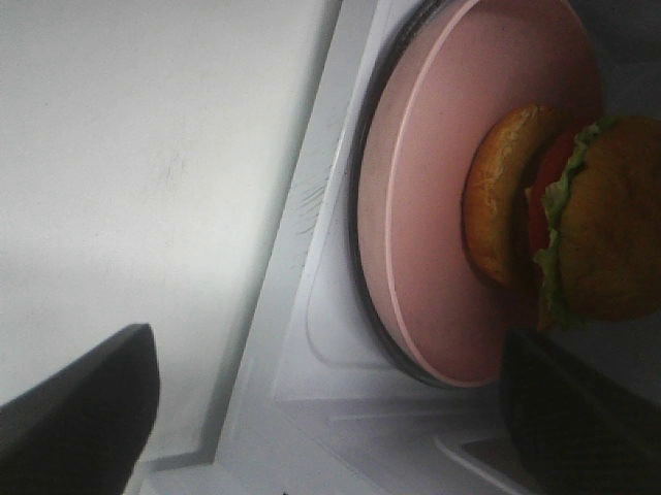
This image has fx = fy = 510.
Prompt: How much up or down, in tool terms, separates the jaws' aim from the pink plate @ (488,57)?
Response: up by 59 mm

Prompt: Hey, is the burger within 400 mm of your fingertips right now? Answer yes or no.
Response: yes

Prompt: which way to nudge the arm for the pink plate, left or right
Response: right

Prompt: Find the depth of the pink plate.
Response: 269 mm

